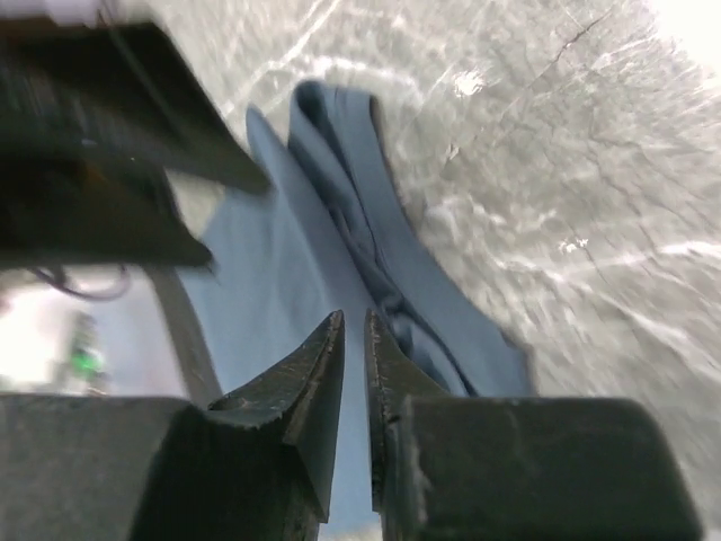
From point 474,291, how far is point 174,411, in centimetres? The distance is about 19.9cm.
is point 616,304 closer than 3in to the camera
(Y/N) N.
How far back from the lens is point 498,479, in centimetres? It's roughly 3.0cm from the lens.
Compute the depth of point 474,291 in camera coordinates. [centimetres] 22.2cm, roughly.
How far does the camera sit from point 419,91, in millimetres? Close to 234mm.
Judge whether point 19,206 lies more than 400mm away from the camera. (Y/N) N.
